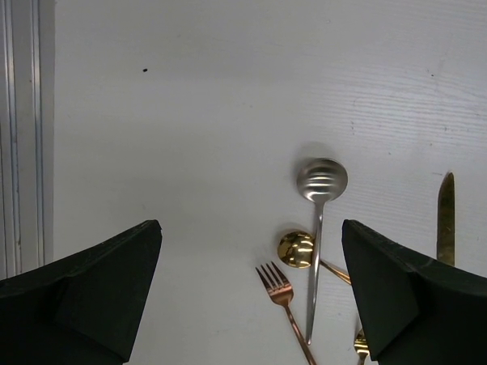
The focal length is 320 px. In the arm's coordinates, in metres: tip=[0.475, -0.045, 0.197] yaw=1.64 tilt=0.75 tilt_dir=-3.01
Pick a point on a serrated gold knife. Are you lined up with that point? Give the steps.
Serrated gold knife: pixel (446, 193)
Spot straight below the gripper: (265, 184)
Error right in the image ≈ 0.182 m
Error up in the image ≈ -0.010 m
Image right, in the arm's axes = (cos(yaw), sin(yaw)) = (cos(1.64), sin(1.64)) = (-0.069, 0.998)
Image up, in the arm's axes = (-sin(yaw), cos(yaw)) = (-0.998, -0.069)
Move = error right × image right + error up × image up = 0.182 × (-0.069, 0.998) + (-0.010) × (-0.998, -0.069) = (-0.003, 0.182) m
Goal = tip + move = (0.475, -0.045) + (-0.003, 0.182) = (0.472, 0.137) m
Length of the move = √((-0.003)² + 0.182²) = 0.182 m
Lined up (within 0.02 m)? 0.182 ≥ 0.02, so no
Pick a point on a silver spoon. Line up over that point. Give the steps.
Silver spoon: pixel (322, 180)
Spot straight below the gripper: (265, 184)
Error right in the image ≈ 0.055 m
Error up in the image ≈ 0.006 m
Image right, in the arm's axes = (cos(yaw), sin(yaw)) = (cos(1.64), sin(1.64)) = (-0.069, 0.998)
Image up, in the arm's axes = (-sin(yaw), cos(yaw)) = (-0.998, -0.069)
Move = error right × image right + error up × image up = 0.055 × (-0.069, 0.998) + 0.006 × (-0.998, -0.069) = (-0.010, 0.054) m
Goal = tip + move = (0.475, -0.045) + (-0.010, 0.054) = (0.465, 0.009) m
Length of the move = √((-0.010)² + 0.054²) = 0.055 m
Lined up already (within 0.02 m)? 0.055 ≥ 0.02, so no
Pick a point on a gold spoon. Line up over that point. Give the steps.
Gold spoon: pixel (295, 246)
Spot straight below the gripper: (265, 184)
Error right in the image ≈ 0.031 m
Error up in the image ≈ -0.061 m
Image right, in the arm's axes = (cos(yaw), sin(yaw)) = (cos(1.64), sin(1.64)) = (-0.069, 0.998)
Image up, in the arm's axes = (-sin(yaw), cos(yaw)) = (-0.998, -0.069)
Move = error right × image right + error up × image up = 0.031 × (-0.069, 0.998) + (-0.061) × (-0.998, -0.069) = (0.059, 0.035) m
Goal = tip + move = (0.475, -0.045) + (0.059, 0.035) = (0.534, -0.010) m
Length of the move = √(0.059² + 0.035²) = 0.069 m
Lined up already (within 0.02 m)? 0.069 ≥ 0.02, so no
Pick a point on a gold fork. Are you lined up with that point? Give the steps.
Gold fork: pixel (279, 289)
Spot straight below the gripper: (265, 184)
Error right in the image ≈ 0.014 m
Error up in the image ≈ -0.113 m
Image right, in the arm's axes = (cos(yaw), sin(yaw)) = (cos(1.64), sin(1.64)) = (-0.069, 0.998)
Image up, in the arm's axes = (-sin(yaw), cos(yaw)) = (-0.998, -0.069)
Move = error right × image right + error up × image up = 0.014 × (-0.069, 0.998) + (-0.113) × (-0.998, -0.069) = (0.112, 0.022) m
Goal = tip + move = (0.475, -0.045) + (0.112, 0.022) = (0.587, -0.023) m
Length of the move = √(0.112² + 0.022²) = 0.114 m
Lined up (within 0.02 m)? 0.114 ≥ 0.02, so no
